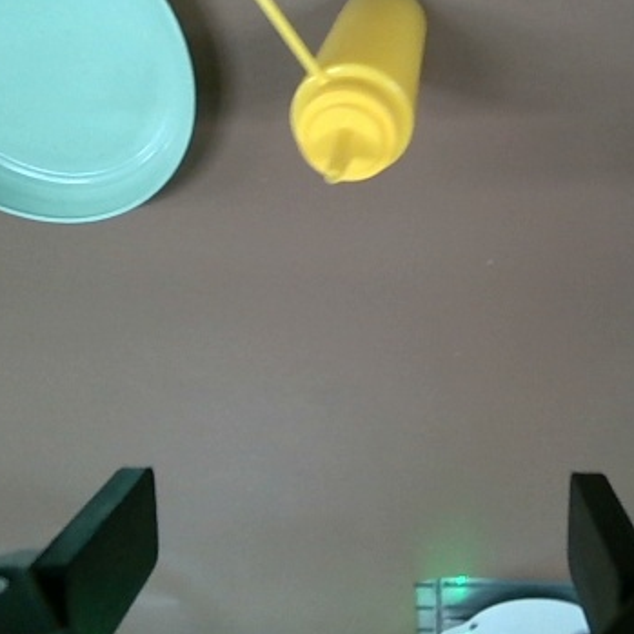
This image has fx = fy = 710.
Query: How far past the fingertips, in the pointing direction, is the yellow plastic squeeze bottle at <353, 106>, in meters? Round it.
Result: About 0.11 m.
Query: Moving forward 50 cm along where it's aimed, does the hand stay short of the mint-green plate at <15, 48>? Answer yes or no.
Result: No.
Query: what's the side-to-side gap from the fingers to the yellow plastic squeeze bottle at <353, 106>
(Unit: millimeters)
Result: 11 mm to the left.
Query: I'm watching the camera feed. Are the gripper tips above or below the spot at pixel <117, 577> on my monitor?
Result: Above.
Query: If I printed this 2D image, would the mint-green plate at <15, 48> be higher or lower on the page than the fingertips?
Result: Higher.
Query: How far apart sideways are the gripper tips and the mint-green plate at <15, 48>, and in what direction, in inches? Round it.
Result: 9 in to the left.
